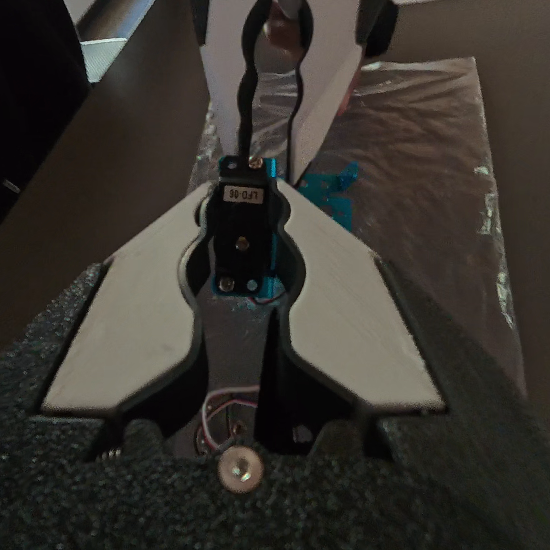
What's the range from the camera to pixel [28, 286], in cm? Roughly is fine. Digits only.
23

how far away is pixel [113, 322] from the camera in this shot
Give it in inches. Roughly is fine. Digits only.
3

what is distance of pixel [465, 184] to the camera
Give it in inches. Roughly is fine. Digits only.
8

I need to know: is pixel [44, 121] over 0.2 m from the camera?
yes

